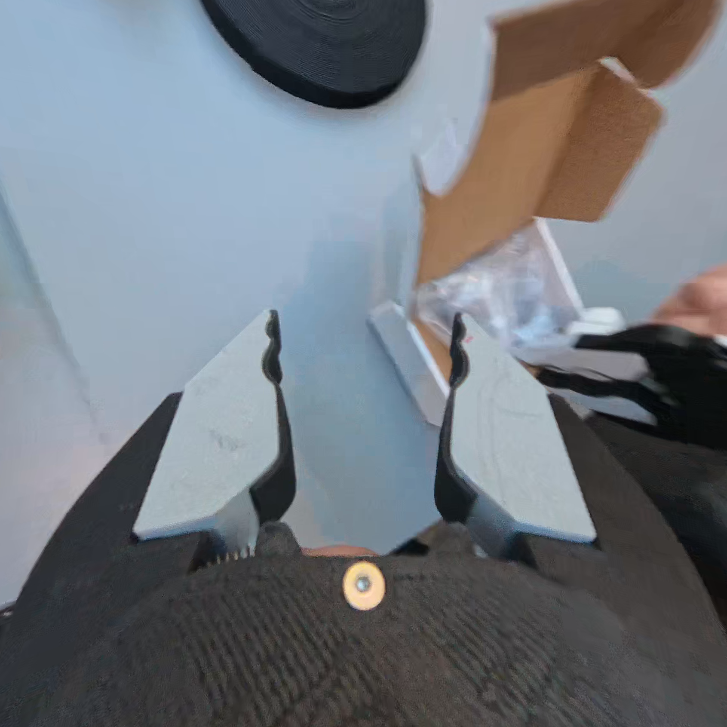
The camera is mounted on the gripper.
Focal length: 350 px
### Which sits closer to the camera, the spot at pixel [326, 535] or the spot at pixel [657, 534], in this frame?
The spot at pixel [657, 534]

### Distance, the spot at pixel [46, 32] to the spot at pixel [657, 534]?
Roughly 36.9 centimetres

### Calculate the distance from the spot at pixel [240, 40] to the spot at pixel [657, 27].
Roughly 25.2 centimetres

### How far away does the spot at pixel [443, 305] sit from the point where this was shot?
Roughly 25.4 centimetres

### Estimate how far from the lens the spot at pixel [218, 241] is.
Roughly 24.0 centimetres

